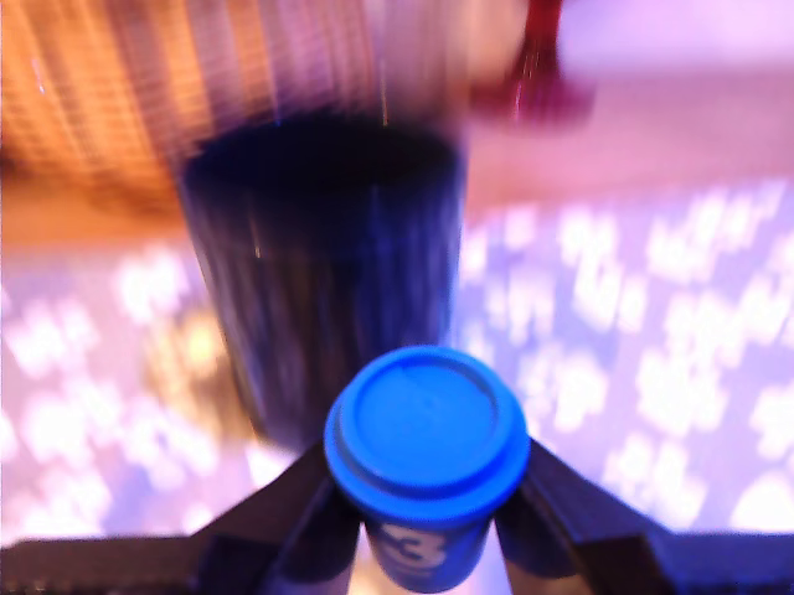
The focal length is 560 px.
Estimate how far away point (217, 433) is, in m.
0.20
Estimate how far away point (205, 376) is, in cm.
21.9
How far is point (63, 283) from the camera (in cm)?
25.8
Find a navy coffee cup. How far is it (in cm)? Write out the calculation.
Pixel: (428, 440)
Edges: (356, 503), (523, 416)
Apparent size = sqrt((523 - 356)**2 + (503 - 416)**2) = 188 px
Physical size ~ 3.2 cm
Distance = focal length * physical size / apparent size = 560 * 3.2 / 188 = 9.5 cm
